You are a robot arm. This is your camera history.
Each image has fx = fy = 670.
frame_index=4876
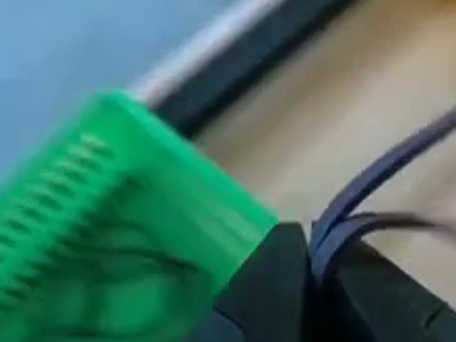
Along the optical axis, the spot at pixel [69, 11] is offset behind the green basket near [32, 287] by one hundred twenty-nine centimetres.
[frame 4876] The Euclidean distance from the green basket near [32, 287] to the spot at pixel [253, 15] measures fifteen centimetres.
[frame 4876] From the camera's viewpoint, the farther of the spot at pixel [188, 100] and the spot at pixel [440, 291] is the spot at pixel [188, 100].
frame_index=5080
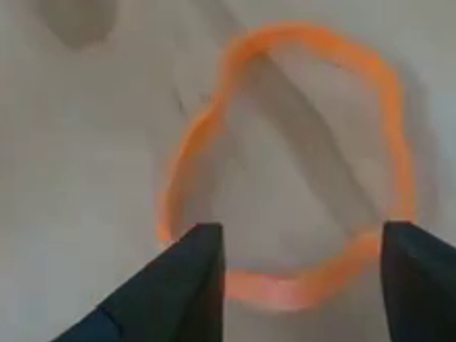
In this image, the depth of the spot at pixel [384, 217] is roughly thirteen centimetres.
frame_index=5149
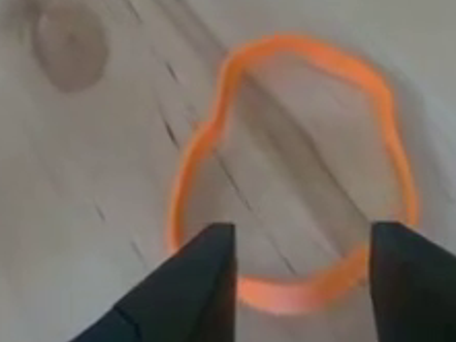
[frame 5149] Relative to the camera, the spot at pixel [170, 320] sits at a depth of seven centimetres.
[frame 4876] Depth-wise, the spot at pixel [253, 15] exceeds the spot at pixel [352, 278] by twenty-two centimetres.
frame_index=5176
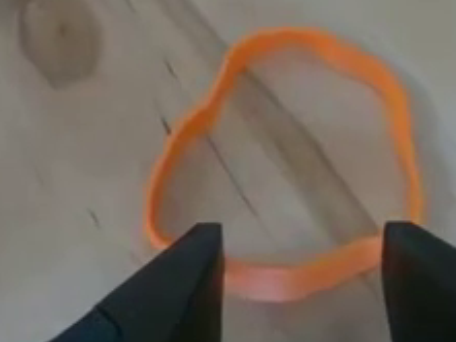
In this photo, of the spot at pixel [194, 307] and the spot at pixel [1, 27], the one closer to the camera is the spot at pixel [194, 307].
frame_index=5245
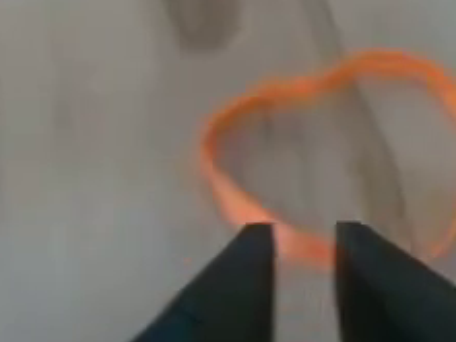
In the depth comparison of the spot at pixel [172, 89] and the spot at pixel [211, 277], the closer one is the spot at pixel [211, 277].
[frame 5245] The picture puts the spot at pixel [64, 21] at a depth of fourteen centimetres.
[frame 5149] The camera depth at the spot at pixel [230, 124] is fifteen centimetres.
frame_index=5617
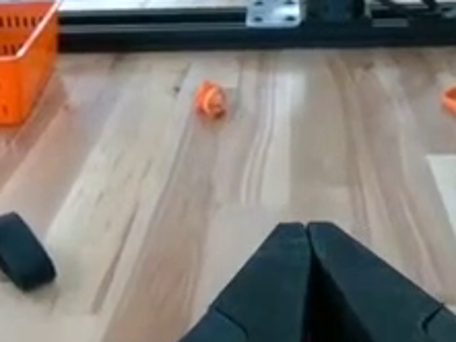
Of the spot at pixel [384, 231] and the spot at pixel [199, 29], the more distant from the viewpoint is the spot at pixel [199, 29].
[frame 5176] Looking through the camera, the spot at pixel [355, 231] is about thirteen centimetres away.
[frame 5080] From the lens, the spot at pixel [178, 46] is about fifteen centimetres away.
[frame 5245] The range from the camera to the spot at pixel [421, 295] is eight centimetres.
